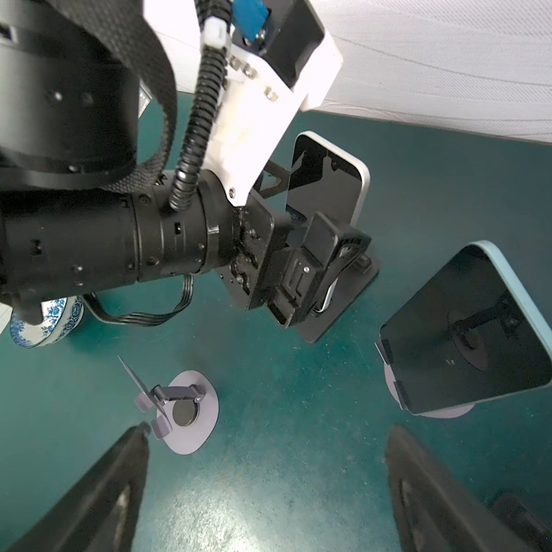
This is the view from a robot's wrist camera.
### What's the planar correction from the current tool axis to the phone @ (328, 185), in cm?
right: 5.0 centimeters, then up: 3.3 centimeters

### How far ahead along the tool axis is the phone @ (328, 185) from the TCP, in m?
about 0.172 meters

